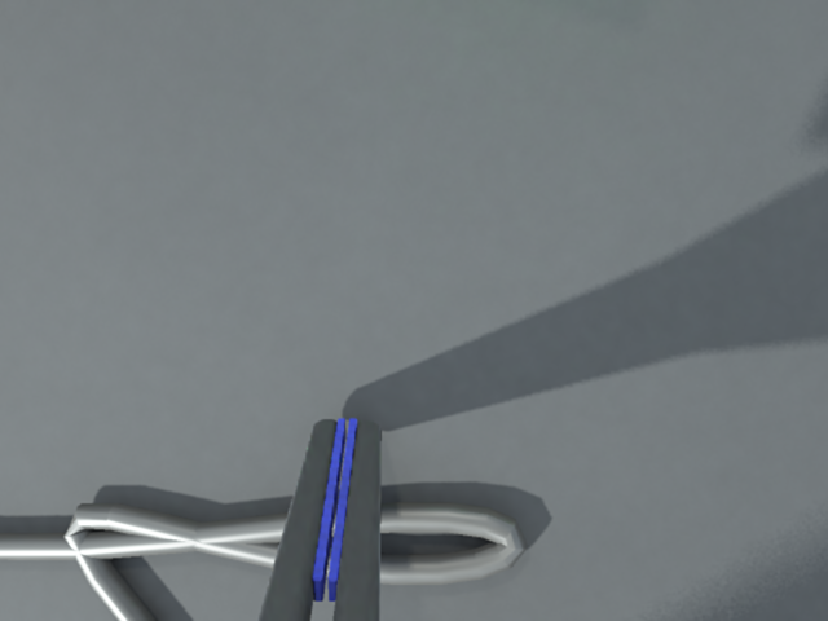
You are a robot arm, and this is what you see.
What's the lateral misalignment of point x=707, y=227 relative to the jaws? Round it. It comes to 3 inches to the right.
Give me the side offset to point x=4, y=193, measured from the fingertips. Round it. Probably 3 inches to the left.
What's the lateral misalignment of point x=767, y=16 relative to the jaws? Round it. Just about 3 inches to the right.
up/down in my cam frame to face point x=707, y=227 Camera frame says up.
